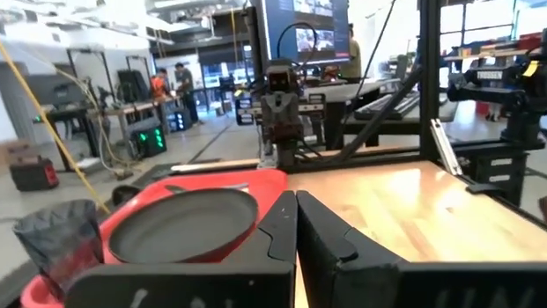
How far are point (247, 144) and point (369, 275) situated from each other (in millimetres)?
4522

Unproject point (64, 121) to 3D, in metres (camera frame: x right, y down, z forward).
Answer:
(-2.995, -0.461, 4.044)

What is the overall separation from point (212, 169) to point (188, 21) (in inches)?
230.79

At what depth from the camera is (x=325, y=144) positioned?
0.99 metres

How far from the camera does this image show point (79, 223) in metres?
0.36

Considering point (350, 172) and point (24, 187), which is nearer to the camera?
point (350, 172)

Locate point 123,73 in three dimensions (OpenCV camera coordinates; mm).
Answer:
(-2679, -1441, 5071)

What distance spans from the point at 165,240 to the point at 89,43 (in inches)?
236.48

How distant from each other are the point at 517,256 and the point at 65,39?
638.8 cm

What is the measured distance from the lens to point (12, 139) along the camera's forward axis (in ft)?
16.14

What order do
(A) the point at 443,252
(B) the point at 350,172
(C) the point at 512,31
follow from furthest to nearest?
(C) the point at 512,31 → (B) the point at 350,172 → (A) the point at 443,252

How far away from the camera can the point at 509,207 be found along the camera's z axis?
474mm

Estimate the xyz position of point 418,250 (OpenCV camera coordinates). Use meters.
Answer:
(0.201, 0.133, 0.391)

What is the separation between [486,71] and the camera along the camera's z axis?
83.4 cm

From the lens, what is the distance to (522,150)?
67.6 centimetres

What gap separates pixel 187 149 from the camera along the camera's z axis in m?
4.80

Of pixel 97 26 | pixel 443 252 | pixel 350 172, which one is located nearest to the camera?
pixel 443 252

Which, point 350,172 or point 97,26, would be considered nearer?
point 350,172

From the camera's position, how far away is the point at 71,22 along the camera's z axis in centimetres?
493.8

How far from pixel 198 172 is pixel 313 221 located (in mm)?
792

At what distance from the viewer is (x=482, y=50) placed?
399.5 centimetres

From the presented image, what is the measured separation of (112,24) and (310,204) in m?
6.47
